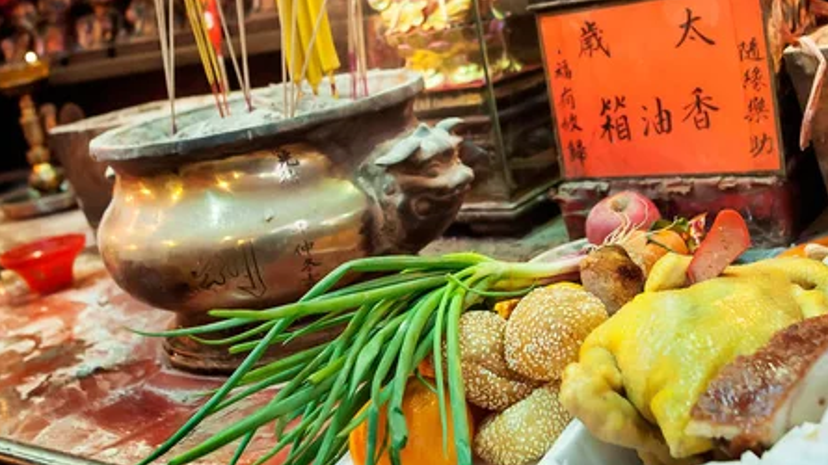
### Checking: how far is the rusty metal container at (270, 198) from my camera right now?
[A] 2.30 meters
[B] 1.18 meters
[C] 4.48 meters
[B] 1.18 meters

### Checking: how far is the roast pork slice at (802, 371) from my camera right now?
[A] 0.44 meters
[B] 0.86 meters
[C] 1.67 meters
[B] 0.86 meters

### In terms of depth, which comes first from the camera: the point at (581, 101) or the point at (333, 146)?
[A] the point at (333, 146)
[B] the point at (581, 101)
[A] the point at (333, 146)

